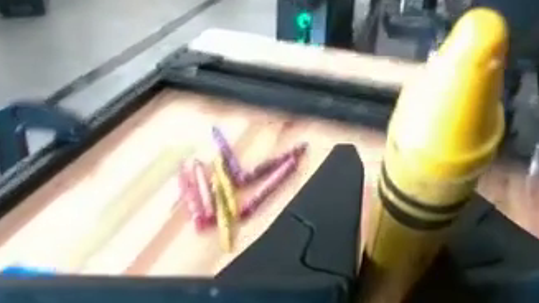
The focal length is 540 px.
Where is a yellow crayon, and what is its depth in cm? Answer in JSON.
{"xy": [445, 122], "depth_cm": 5.6}
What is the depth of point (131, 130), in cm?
54.8
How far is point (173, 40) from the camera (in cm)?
295.1
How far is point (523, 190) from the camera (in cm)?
48.9
